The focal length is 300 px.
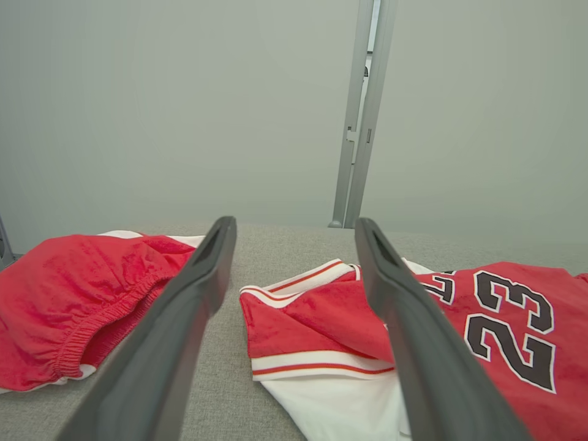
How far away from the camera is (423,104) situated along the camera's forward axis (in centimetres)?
73.5

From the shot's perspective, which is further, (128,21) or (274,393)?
(128,21)

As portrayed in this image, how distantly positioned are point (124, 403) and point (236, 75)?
76.3 centimetres

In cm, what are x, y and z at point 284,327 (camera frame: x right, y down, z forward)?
(-0.8, 9.2, 25.8)

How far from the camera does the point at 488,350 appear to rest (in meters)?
0.270

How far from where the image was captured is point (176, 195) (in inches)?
32.60

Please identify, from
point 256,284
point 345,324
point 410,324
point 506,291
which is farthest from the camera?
point 256,284

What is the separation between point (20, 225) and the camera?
2.812 ft

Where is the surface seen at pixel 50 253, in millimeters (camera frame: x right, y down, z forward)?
(-237, 33, 278)

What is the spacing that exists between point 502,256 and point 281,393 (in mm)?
424

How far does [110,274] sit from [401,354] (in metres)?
0.305

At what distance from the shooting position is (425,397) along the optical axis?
5.9 centimetres

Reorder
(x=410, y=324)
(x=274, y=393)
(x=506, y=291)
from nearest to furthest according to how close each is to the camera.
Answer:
1. (x=410, y=324)
2. (x=274, y=393)
3. (x=506, y=291)

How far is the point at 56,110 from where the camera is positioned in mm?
722

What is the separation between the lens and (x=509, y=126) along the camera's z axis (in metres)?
0.756

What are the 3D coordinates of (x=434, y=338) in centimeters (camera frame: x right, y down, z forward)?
(3.0, 2.5, 6.5)

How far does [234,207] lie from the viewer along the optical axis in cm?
84.5

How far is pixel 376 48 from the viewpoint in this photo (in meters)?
0.684

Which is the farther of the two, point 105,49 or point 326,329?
point 105,49

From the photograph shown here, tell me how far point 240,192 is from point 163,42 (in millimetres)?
406

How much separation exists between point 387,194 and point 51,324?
0.770 m

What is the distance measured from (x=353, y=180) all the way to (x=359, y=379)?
0.636m

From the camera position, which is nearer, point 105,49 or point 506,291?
point 506,291
